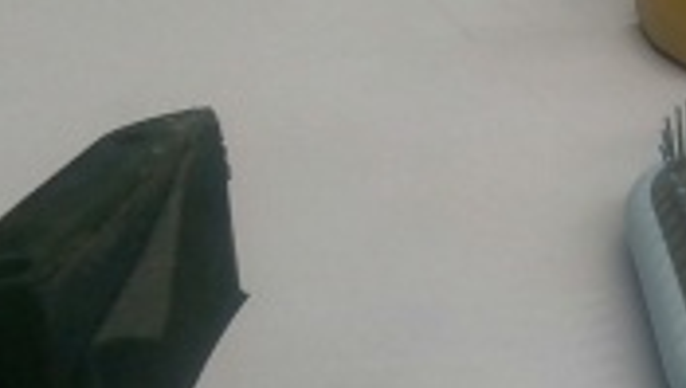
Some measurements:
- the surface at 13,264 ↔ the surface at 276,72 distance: 22.7 cm
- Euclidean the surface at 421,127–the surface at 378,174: 3.0 cm
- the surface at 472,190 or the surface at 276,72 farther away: the surface at 276,72
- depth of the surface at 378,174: 25.0 cm
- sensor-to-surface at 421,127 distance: 27.1 cm
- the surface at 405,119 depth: 27.4 cm
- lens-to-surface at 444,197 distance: 24.2 cm
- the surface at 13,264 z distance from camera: 7.3 cm
